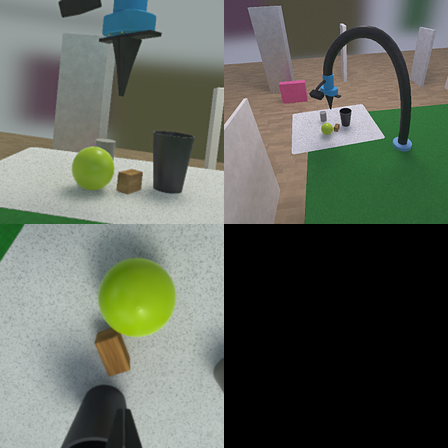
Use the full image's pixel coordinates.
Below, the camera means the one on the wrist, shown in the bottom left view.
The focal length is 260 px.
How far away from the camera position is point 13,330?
0.912 ft

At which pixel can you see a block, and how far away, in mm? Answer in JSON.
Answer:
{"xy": [112, 352], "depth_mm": 247}

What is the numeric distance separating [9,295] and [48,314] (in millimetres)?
42

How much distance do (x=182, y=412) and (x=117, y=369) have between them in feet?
0.358

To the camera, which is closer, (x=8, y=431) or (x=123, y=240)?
(x=123, y=240)

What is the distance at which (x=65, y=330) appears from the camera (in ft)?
0.902

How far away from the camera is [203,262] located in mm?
244

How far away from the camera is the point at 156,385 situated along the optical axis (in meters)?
0.294

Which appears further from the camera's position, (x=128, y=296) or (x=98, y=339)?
(x=98, y=339)

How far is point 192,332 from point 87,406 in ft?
0.428

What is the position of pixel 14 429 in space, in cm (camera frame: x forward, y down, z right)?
(32.5, 11.5, -11.9)

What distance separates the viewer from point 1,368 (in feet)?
0.968

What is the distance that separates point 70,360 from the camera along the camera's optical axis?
0.288 meters

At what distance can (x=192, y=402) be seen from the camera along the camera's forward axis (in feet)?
0.982

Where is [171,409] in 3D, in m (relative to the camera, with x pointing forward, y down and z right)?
(0.304, 0.086, 0.070)

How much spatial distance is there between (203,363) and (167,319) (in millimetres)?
96

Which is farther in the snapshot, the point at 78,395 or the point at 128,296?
the point at 78,395

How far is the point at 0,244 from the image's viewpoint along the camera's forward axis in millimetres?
248

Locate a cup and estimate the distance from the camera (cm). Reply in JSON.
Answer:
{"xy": [95, 418], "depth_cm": 23.0}

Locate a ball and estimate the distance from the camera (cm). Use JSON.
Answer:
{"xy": [137, 297], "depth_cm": 19.3}
